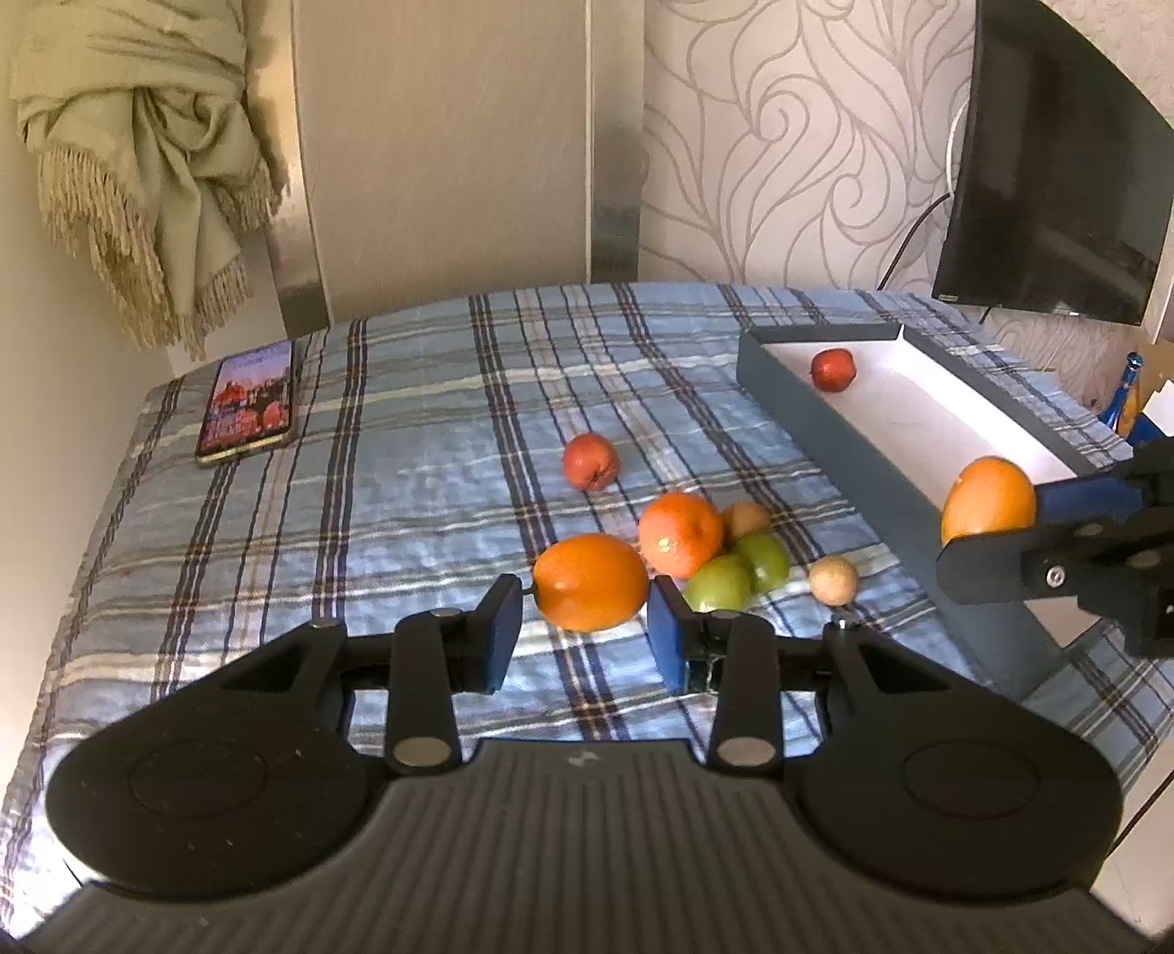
From the camera's view, the orange at 593,577 is not on which side of the phone: left or right?

left

If the arm must approach the red fruit at 588,459 from the side without crossing over the phone in the image, should it come from the right or left?

right

Starting a slow downward pan at the top of the picture, which would a viewer see before the other: the phone or the orange at 593,577?

the phone

Would a stick that only spans the distance from the camera to the red fruit at 588,459 be long enough to touch the orange at 593,577 from the camera?

yes

